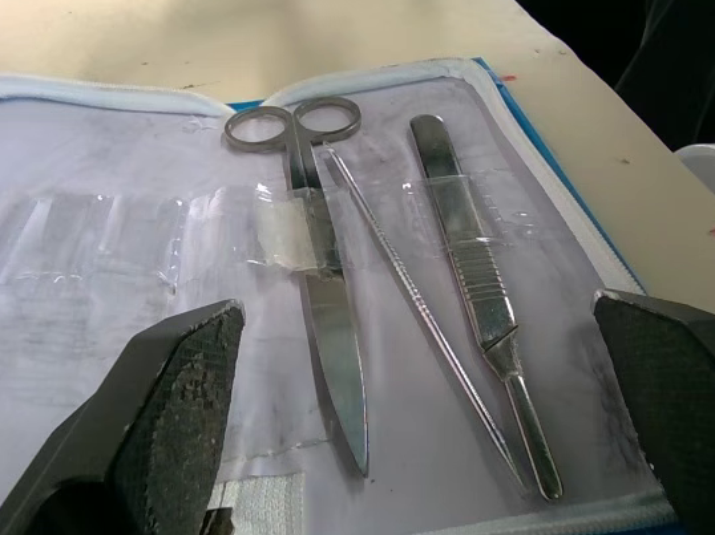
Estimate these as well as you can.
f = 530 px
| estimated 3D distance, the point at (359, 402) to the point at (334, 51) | 0.169 metres. |
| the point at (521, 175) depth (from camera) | 0.137 metres. |
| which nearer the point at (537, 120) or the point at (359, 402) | The point at (359, 402). |
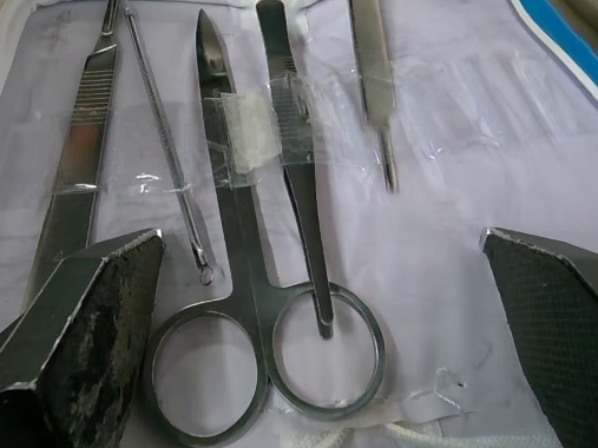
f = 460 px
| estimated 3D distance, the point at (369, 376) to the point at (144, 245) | 0.049 metres. |
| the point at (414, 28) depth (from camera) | 0.148 metres. |
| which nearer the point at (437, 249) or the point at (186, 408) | The point at (186, 408). |
